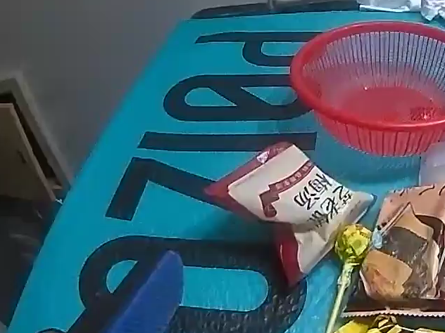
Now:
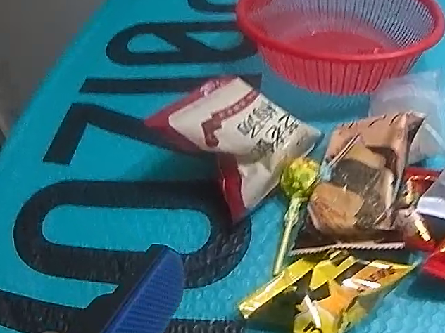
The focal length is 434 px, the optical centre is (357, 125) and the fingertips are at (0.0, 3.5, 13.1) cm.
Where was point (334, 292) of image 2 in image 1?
out of view
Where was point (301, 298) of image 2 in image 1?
out of view
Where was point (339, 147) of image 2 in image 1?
[390, 215]
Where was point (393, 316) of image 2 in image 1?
out of view
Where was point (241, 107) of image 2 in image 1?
[297, 178]
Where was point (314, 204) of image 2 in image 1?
[366, 270]
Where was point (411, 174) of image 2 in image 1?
out of view
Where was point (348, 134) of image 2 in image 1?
[399, 202]
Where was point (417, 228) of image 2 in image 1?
out of view
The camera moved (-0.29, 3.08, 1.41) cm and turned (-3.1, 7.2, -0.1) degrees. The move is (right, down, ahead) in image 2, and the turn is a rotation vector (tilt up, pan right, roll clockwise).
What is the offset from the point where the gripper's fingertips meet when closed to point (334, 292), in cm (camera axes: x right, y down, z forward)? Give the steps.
Same point in image 1: out of view, so can't triangulate
Depth ≈ 19.3 cm
Right of the camera ≈ -1.1 cm
Down from the camera ≈ 7.8 cm
From the fingertips = (right, down, depth) − fingertips = (-1.1, 7.8, 19.3) − (0.0, 3.5, 13.1) = (-1.1, 4.3, 6.2) cm
Is that point where the fingertips would close? no
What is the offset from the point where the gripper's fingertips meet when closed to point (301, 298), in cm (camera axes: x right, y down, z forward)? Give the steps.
Same point in image 1: out of view, so can't triangulate
Depth ≈ 18.8 cm
Right of the camera ≈ -2.6 cm
Down from the camera ≈ 8.0 cm
From the fingertips = (right, down, depth) − fingertips = (-2.6, 8.0, 18.8) − (0.0, 3.5, 13.1) = (-2.6, 4.5, 5.7) cm
Is that point where the fingertips would close? no
